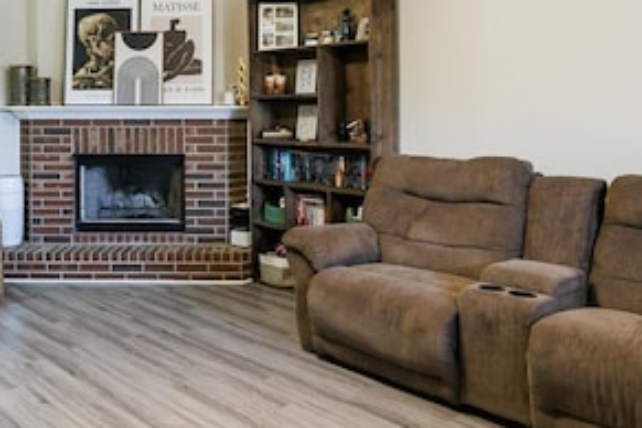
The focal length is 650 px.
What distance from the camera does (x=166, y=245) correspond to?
5.10 meters

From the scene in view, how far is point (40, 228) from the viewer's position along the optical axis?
5.12 meters

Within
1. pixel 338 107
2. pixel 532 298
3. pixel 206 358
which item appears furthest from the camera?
pixel 338 107

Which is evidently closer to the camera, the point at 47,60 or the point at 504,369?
the point at 504,369

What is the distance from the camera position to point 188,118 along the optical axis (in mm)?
5111

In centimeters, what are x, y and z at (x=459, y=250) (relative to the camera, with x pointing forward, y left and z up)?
(367, -72, -17)

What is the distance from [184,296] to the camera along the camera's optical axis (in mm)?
4667

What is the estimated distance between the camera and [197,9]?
16.7 feet

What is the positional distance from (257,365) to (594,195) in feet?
6.10

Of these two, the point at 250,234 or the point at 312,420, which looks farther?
the point at 250,234

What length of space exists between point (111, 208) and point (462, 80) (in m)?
3.00

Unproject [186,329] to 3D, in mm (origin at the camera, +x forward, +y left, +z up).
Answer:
(3974, 826, -676)

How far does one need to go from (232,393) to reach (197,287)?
6.10 feet

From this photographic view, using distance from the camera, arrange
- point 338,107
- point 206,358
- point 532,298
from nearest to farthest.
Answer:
point 532,298 < point 206,358 < point 338,107

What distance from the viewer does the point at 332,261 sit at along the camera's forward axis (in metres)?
3.66

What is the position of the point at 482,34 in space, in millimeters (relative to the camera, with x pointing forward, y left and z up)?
(4012, -968, 1114)

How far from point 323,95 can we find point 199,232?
159 centimetres

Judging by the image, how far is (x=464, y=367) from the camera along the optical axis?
304cm

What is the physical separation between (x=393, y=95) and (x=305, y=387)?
6.78 ft

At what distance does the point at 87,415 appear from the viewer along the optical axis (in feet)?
9.36

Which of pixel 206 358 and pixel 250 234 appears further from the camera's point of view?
pixel 250 234

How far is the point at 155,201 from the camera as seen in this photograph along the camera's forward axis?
5373 mm

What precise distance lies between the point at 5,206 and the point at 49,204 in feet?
1.12
